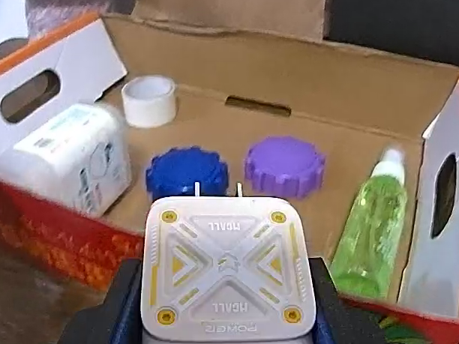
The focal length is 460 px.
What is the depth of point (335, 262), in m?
0.226
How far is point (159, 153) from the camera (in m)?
0.337
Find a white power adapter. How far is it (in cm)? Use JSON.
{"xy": [226, 277], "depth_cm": 9.9}
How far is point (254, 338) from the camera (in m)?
0.089
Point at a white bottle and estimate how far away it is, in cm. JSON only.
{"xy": [73, 157], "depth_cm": 23.3}
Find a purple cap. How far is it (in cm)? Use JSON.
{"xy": [284, 166], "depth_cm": 29.2}
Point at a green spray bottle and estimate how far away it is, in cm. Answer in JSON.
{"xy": [373, 232], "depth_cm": 23.5}
